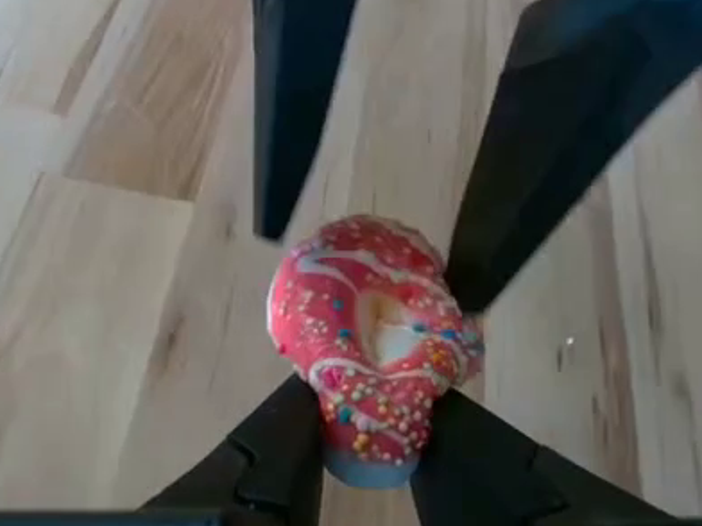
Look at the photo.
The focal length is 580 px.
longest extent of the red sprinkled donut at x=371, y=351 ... 0.039 meters
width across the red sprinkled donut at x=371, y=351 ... 0.028 meters
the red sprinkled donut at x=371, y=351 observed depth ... 0.087 meters
